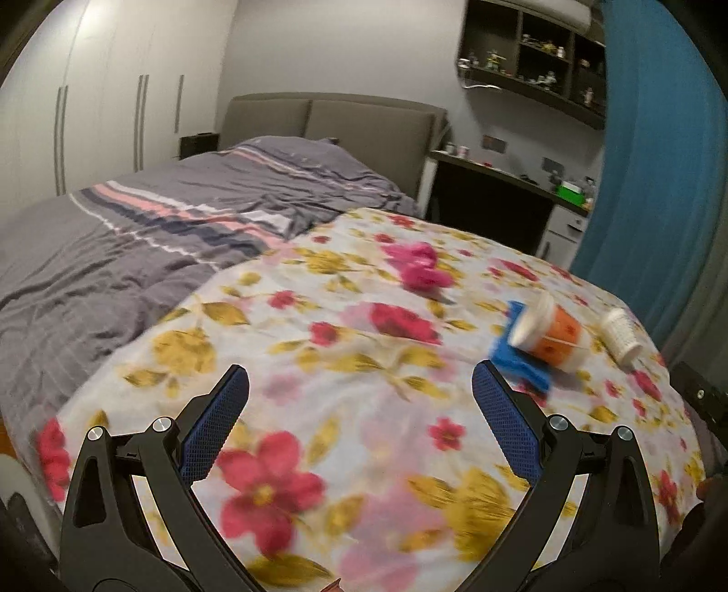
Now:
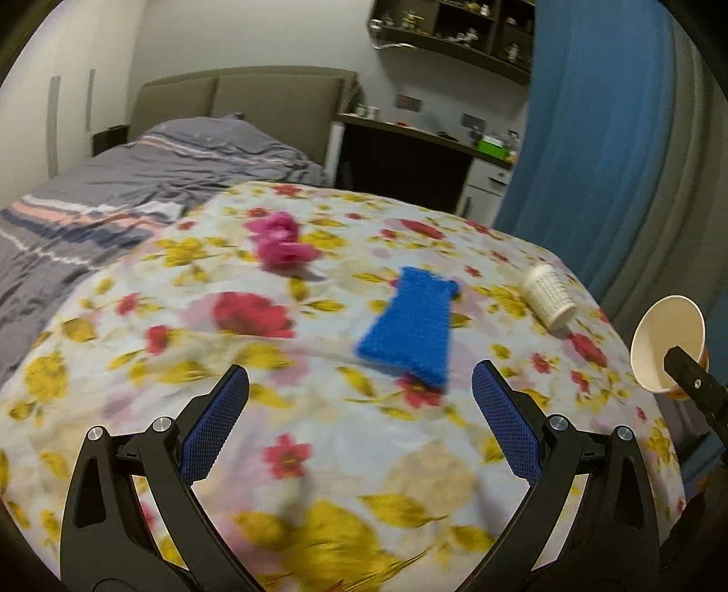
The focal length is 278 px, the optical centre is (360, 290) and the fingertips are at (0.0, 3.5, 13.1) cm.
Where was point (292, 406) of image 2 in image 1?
[447, 397]
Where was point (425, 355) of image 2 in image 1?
[536, 369]
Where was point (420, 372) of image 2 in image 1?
[535, 379]
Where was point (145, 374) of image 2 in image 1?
[313, 361]
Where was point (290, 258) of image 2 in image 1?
[430, 282]
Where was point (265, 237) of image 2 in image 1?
[411, 262]
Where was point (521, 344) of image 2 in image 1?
[597, 372]
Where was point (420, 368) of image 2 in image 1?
[535, 377]
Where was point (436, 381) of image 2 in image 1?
[544, 388]
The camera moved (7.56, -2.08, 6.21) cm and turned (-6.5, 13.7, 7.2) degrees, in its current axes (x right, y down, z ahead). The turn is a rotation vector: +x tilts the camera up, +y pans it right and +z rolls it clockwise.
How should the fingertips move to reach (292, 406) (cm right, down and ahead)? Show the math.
Match in image 1: (447, 397)
Lens distortion: too large to triangulate
Depth ≈ 17.2 cm
Right of the camera ≈ -4.6 cm
Down from the camera ≈ 7.9 cm
From the fingertips = (right, down, depth) - fingertips = (-4.6, 7.9, 17.2) - (0.0, 3.5, 13.1) = (-4.6, 4.4, 4.1) cm
Would the fingertips close on that exact spot? no
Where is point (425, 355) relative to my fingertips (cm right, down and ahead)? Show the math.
Match in image 1: (536, 369)
Lens distortion: too large to triangulate
Depth ≈ 21.9 cm
Right of the camera ≈ 5.3 cm
Down from the camera ≈ 5.3 cm
From the fingertips = (right, down, depth) - fingertips = (5.3, 5.3, 21.9) - (0.0, 3.5, 13.1) = (5.3, 1.8, 8.8) cm
Would the fingertips close on that exact spot? no
